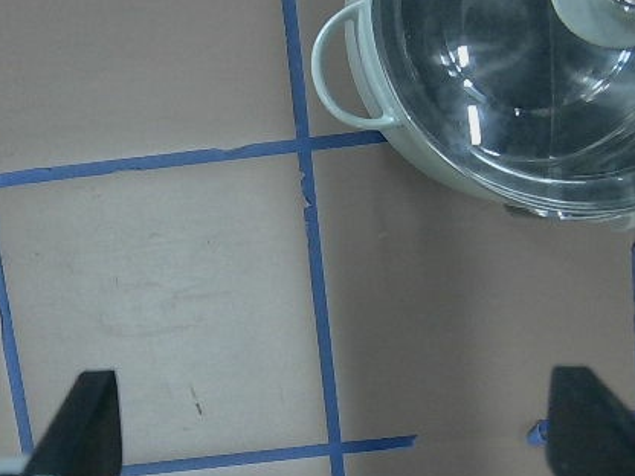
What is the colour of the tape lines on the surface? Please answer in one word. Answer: Blue
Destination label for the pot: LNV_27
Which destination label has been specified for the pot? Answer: The label is LNV_27.
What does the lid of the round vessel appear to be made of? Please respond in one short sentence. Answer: The lid appears to be made mainly of clear glass.
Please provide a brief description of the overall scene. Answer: The photo shows a pale, flat surface marked with strips of tape that form a grid. A pot with a transparent lid and a looped handle sits at the upper right, partly out of view. Dark, blurred shapes, probably gripper fingers, appear at the lower left and lower right.
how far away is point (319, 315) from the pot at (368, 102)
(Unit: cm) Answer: 17.8 cm
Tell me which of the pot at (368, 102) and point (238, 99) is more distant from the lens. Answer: Point (238, 99)
